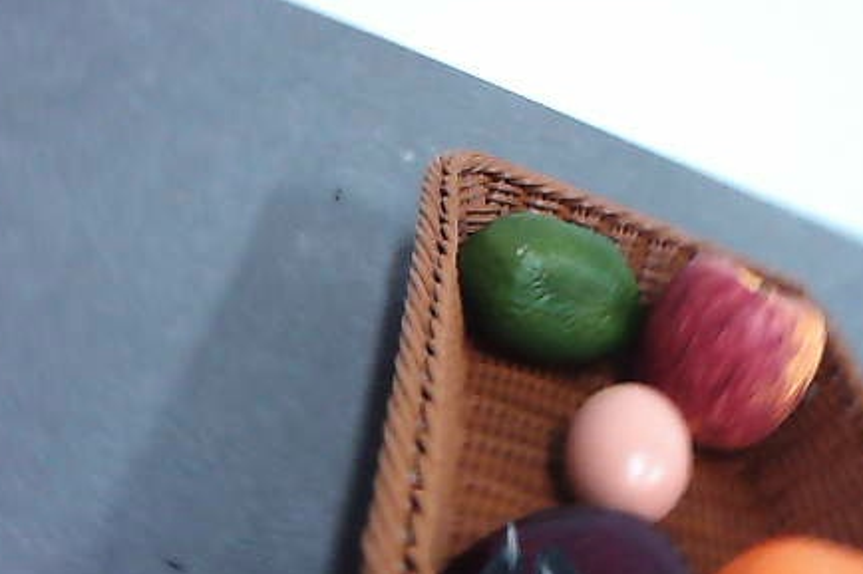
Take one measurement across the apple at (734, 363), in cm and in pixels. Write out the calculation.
Physical span ≈ 6.8 cm
Endpoints: (649, 319), (802, 398)
Apparent span = √((802 − 649)² + (398 − 319)²) = 172 px
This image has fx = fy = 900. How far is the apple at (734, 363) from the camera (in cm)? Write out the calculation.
Depth = focal length × physical span ÷ apparent span = 900 × 6.8 ÷ 172 = 35.6 cm
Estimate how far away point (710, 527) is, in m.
0.34
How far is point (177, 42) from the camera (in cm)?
51.4
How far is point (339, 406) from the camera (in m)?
0.32
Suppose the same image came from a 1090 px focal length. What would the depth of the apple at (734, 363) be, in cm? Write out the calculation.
Depth = focal length × physical span ÷ apparent span = 1090 × 6.8 ÷ 172 = 43.1 cm
